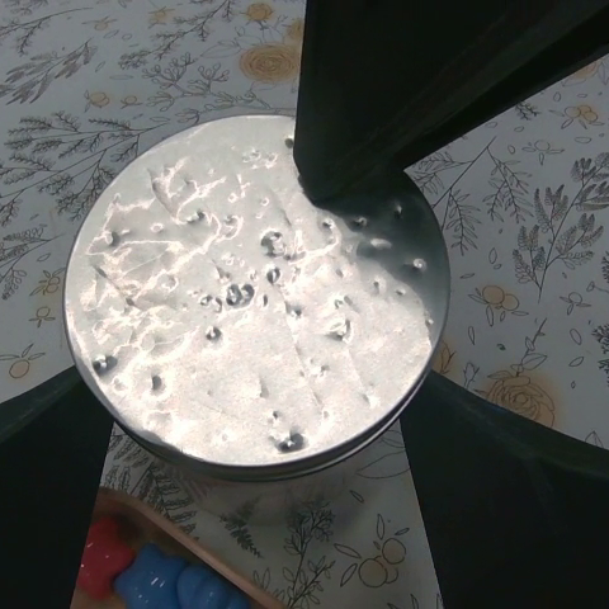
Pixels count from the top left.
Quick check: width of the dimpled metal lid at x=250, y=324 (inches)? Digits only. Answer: 3.1
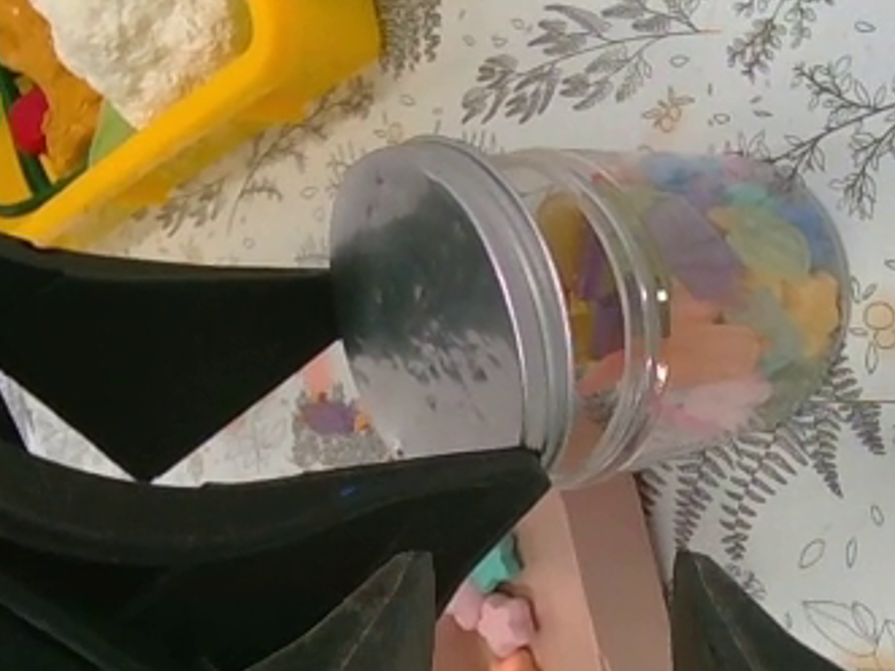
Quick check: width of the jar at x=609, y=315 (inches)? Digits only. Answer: 3.2
